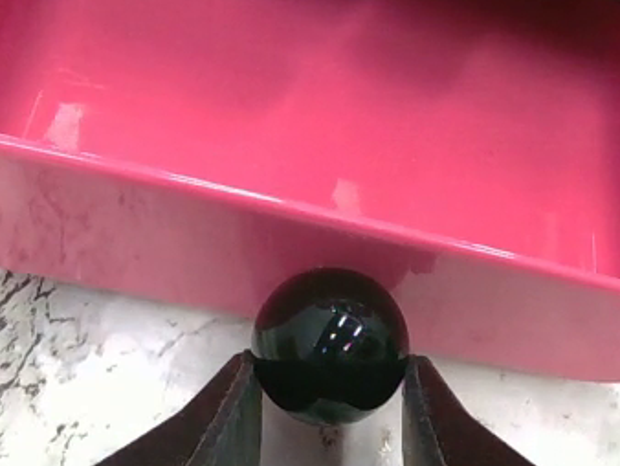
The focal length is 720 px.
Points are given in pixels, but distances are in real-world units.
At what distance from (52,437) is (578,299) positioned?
0.375 feet

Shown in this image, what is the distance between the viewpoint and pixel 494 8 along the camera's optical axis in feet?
0.71

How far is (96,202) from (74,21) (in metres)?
0.07

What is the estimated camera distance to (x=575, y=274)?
0.455 feet

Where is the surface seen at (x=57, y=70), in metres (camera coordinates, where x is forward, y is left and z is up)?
(0.177, 0.059, 0.038)

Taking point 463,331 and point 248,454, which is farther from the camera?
point 463,331

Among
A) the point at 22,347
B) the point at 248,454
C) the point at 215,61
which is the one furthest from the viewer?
the point at 215,61

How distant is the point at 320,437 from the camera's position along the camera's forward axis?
0.17m

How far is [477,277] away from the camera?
0.461 feet

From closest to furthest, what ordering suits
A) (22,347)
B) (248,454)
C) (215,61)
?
(248,454)
(22,347)
(215,61)

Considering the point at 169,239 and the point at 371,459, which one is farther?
the point at 371,459

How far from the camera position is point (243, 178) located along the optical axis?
0.591 feet

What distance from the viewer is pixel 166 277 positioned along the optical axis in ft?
0.51

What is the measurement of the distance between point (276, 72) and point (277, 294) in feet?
0.24

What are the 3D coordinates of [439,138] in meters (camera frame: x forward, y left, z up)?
(0.198, -0.036, 0.026)

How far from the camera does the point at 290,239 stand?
137mm

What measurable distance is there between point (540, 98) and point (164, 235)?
123mm

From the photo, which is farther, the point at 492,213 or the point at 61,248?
the point at 492,213

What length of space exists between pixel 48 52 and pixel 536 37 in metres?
0.14

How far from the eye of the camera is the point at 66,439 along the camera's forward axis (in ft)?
0.50

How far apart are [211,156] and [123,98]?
0.03 metres

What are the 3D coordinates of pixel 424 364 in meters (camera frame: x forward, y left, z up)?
(0.134, -0.022, -0.025)

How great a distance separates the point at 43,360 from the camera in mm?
160
